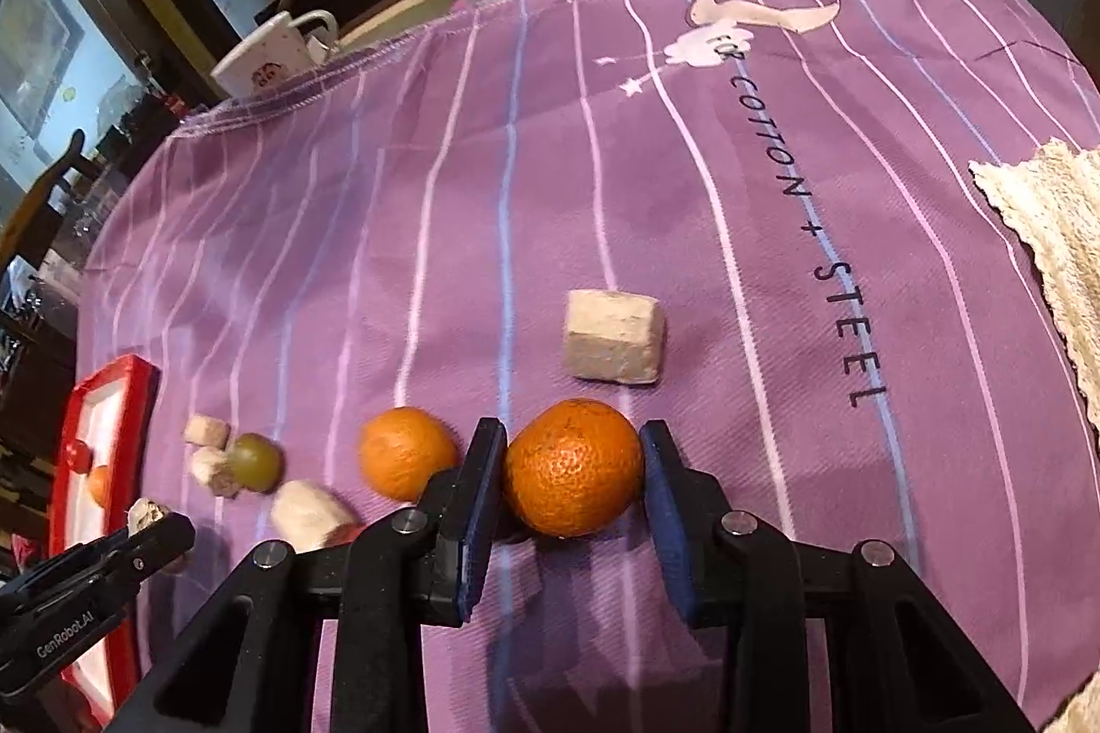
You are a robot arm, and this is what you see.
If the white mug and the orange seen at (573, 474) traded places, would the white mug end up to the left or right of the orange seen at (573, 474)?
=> Right
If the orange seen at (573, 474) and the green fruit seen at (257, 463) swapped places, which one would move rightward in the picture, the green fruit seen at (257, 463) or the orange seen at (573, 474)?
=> The green fruit
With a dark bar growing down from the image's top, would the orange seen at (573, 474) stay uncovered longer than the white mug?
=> Yes
